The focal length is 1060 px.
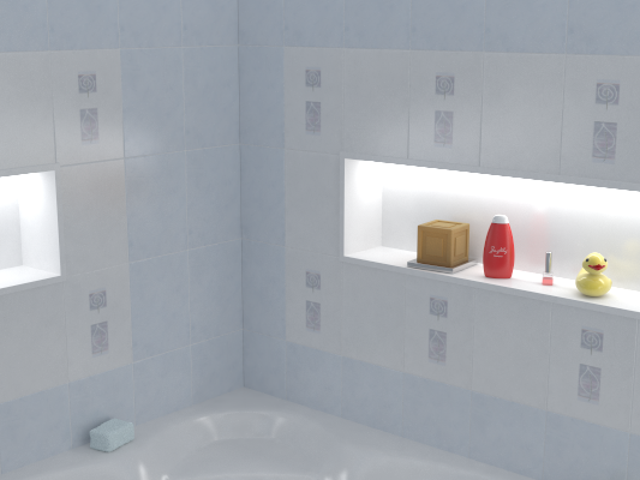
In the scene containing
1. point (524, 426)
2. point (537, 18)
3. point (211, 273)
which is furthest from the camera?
point (211, 273)

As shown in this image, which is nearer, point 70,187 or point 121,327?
point 70,187

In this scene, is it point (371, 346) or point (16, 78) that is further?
point (371, 346)

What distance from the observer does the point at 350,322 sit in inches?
137

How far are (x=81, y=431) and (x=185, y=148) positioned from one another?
38.1 inches

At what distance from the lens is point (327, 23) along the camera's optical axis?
3340mm

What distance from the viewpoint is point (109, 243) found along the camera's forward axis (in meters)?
3.31

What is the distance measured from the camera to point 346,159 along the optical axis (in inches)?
133

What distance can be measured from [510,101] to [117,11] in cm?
120

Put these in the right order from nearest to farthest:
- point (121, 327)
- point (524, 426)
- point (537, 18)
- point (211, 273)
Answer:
point (537, 18)
point (524, 426)
point (121, 327)
point (211, 273)

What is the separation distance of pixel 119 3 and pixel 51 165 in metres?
0.54

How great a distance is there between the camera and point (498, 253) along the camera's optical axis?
3.13 meters

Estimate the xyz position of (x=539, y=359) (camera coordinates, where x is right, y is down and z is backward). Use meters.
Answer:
(0.62, 0.34, -3.02)

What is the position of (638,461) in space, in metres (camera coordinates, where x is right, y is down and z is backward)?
(0.86, 0.60, -2.87)

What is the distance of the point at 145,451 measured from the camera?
3.32 meters

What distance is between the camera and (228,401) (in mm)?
3715

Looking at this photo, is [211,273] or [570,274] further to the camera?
[211,273]

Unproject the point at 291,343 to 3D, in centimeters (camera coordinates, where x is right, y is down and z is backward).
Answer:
(-10, 36, -367)

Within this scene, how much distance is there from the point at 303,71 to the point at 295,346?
93 centimetres

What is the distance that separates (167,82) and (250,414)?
1.15 metres

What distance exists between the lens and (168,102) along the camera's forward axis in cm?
341

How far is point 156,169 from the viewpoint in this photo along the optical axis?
341 centimetres

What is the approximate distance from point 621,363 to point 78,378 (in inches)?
63.7
